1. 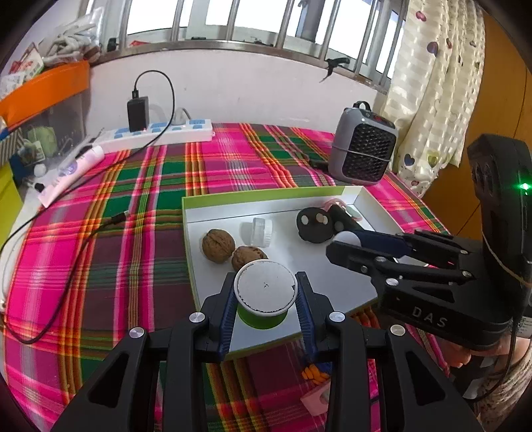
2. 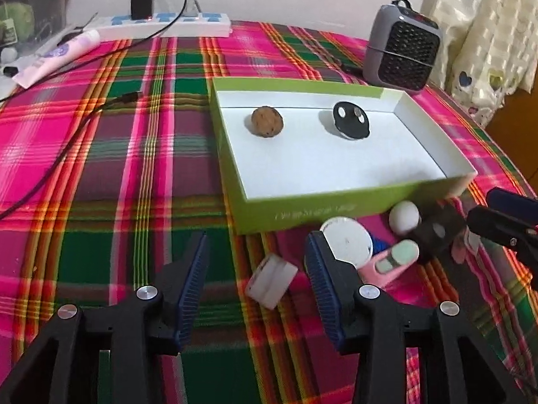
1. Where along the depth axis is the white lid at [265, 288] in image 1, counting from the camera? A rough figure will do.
10 cm
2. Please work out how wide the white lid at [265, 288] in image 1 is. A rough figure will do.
3 cm
